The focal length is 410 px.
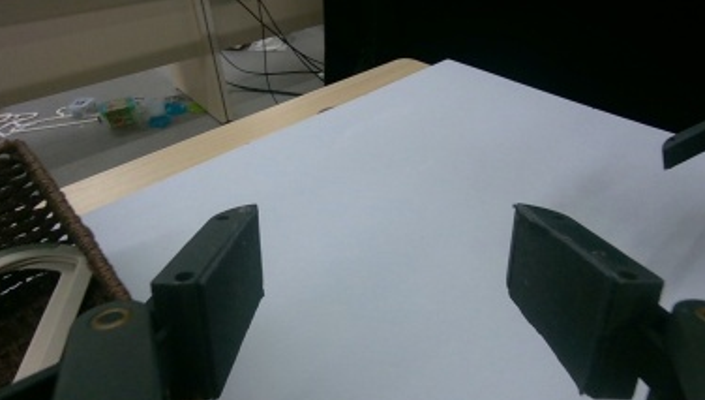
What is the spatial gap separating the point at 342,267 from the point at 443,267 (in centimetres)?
8.5

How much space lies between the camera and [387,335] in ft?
0.954

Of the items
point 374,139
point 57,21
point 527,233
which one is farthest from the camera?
point 57,21

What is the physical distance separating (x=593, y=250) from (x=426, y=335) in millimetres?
233

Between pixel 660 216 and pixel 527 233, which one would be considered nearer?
pixel 527 233

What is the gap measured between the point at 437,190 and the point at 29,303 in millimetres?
364

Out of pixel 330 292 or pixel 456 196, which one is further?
pixel 456 196

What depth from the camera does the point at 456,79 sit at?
0.621 metres

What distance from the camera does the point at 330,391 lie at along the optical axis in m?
0.260

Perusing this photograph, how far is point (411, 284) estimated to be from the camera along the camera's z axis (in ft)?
1.070

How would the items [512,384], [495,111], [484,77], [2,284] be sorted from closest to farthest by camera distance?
[512,384]
[2,284]
[495,111]
[484,77]

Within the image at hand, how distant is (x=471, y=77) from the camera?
624 mm

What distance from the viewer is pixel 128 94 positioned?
192.9 cm

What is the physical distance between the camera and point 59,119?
1.819m

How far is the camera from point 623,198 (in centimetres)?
40.5

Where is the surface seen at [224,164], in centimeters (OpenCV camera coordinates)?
(-14.5, -4.0, 45.8)

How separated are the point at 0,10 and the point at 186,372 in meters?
1.583

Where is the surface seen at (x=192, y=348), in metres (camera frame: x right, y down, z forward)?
(-0.028, 0.026, 0.070)

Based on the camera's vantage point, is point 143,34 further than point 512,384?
Yes

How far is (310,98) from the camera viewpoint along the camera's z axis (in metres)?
0.619

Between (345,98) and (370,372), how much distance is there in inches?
17.29

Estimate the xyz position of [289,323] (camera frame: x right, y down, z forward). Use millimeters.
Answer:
(-46, 91, 298)

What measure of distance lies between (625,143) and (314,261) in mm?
397
